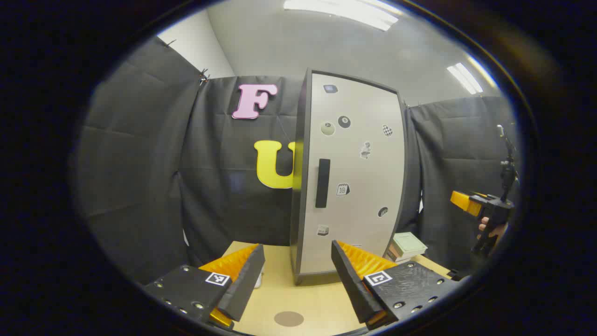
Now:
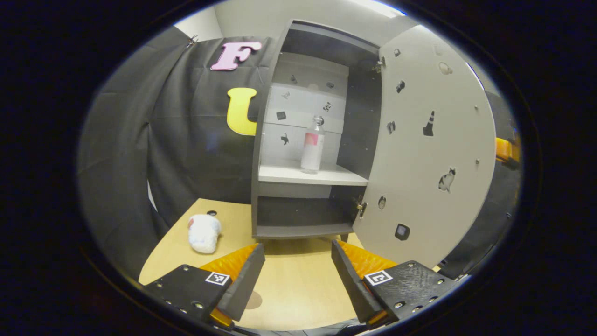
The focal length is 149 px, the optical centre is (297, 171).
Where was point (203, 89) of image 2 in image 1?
[228, 141]
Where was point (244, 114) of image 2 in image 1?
[272, 168]
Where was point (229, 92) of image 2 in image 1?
[256, 145]
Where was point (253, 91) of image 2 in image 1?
[278, 144]
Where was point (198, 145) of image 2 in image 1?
[231, 196]
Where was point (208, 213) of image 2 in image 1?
hidden
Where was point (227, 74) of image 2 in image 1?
[250, 123]
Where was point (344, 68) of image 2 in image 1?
hidden
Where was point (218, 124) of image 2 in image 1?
[249, 178]
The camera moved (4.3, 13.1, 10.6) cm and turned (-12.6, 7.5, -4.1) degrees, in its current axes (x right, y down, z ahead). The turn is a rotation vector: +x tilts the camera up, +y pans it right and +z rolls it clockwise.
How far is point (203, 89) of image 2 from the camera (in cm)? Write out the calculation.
Match in image 1: (228, 141)
Lens distortion: too large to triangulate
Depth ~ 65.1 cm
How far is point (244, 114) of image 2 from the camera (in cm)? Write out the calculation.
Match in image 1: (272, 168)
Lens distortion: too large to triangulate
Depth ~ 75.2 cm
